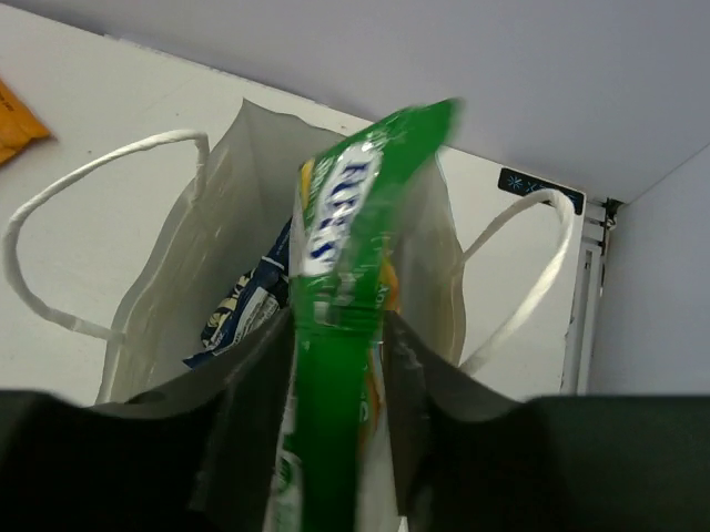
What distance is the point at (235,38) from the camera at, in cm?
52.5
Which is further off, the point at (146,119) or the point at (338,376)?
point at (146,119)
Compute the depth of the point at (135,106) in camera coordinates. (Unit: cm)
54.5
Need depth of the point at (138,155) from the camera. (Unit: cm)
51.9
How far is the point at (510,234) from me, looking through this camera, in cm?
52.0
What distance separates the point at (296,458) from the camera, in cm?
12.6
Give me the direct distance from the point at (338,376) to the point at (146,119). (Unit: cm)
53.3
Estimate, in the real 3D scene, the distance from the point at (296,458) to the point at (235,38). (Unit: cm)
54.0
